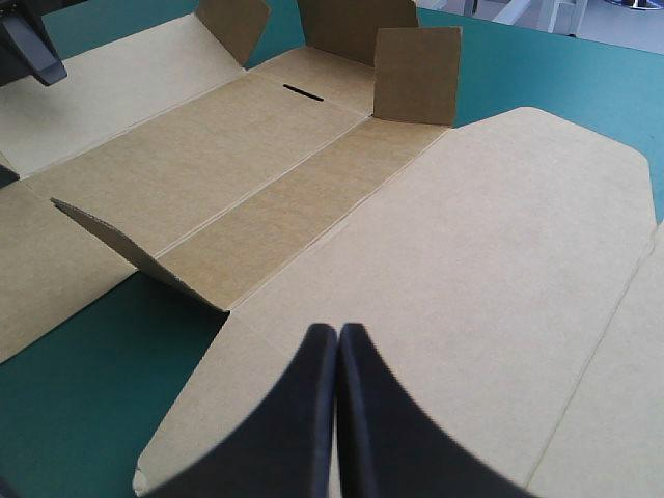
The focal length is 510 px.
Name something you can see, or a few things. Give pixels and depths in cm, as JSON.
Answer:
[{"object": "lid panel", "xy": [498, 259], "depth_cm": 36.8}]

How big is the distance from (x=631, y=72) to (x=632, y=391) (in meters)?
0.446

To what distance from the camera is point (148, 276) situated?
359 mm

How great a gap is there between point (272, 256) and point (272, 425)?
0.971 feet

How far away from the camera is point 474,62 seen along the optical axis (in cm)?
62.2

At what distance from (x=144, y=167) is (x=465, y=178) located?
0.921 ft

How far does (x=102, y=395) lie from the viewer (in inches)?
11.47

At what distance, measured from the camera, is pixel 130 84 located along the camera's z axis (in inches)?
20.03

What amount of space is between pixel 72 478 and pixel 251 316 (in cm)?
12.6

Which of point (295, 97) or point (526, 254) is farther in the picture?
point (295, 97)

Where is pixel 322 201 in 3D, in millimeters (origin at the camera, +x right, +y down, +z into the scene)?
(-7, -19, 417)

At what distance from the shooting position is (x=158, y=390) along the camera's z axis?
29.4cm

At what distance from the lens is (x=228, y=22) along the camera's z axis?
1.821 feet

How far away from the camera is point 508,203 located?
415mm

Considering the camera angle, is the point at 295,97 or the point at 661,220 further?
the point at 295,97

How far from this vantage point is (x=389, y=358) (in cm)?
30.7

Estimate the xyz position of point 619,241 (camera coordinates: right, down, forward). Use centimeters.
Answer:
(21.4, 1.2, 38.3)

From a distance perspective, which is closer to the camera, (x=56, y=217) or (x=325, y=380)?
(x=325, y=380)
